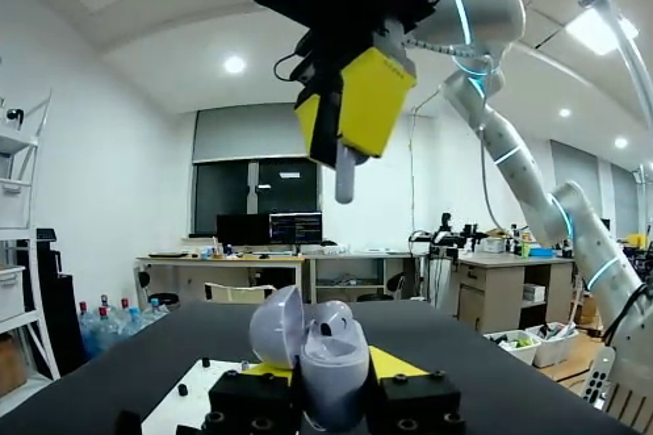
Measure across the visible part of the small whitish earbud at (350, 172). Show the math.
Actual size ~ 2.1 cm
Edge pixels: (348, 203), (352, 148)
Size in the image = sqrt((352 - 348)**2 + (203 - 148)**2) = 55 px
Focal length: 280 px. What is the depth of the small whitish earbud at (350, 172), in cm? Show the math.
Distance from the camera = focal length * actual size / size in the image = 280 * 2.1 / 55 = 10.7 cm
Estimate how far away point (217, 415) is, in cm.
6.6
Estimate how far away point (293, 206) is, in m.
3.063
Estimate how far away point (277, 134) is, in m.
2.976
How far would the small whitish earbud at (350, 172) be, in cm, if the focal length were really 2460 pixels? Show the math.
Distance from the camera = focal length * actual size / size in the image = 2460 * 2.1 / 55 = 93.9 cm
